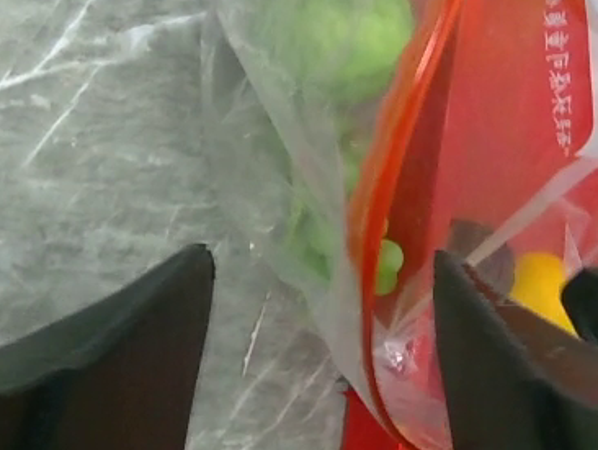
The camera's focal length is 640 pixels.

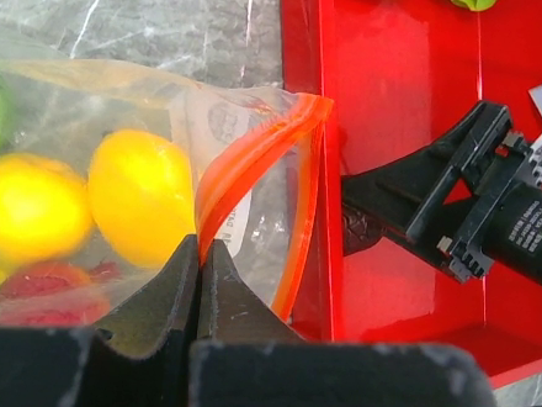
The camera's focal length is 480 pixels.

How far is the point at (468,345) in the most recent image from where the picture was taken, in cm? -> 51.2 cm
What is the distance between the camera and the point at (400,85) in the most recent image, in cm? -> 47.9 cm
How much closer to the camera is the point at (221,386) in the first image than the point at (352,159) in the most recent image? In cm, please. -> 8.4 cm
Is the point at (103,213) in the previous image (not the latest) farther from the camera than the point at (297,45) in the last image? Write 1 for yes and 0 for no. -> 0
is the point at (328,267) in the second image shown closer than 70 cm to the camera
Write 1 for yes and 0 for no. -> 1
